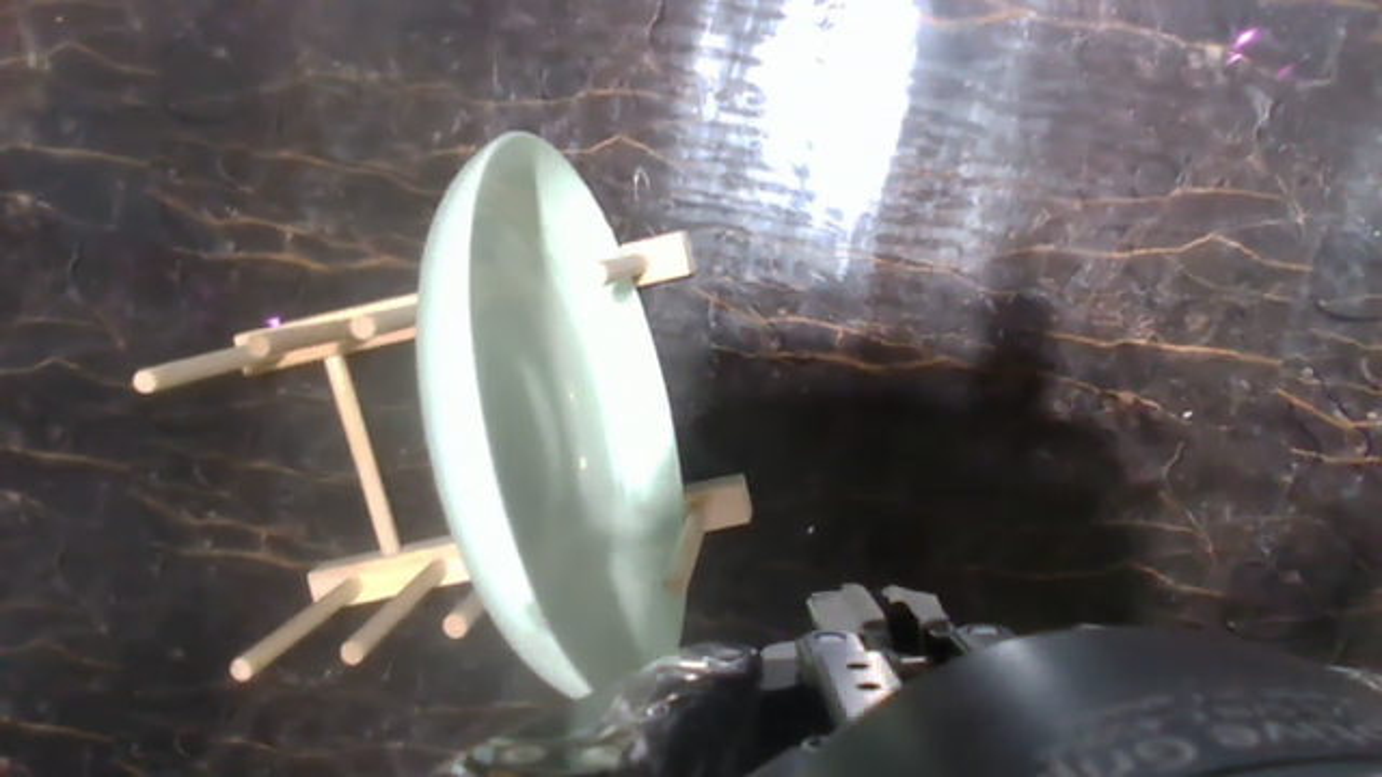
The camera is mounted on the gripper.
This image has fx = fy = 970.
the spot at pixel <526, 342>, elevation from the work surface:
10 centimetres
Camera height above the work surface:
44 centimetres
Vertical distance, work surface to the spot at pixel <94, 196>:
0 centimetres
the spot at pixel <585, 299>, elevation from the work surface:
5 centimetres
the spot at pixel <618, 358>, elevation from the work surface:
4 centimetres
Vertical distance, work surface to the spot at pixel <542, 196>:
7 centimetres
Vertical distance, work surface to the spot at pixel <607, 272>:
4 centimetres
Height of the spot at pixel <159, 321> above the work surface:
0 centimetres
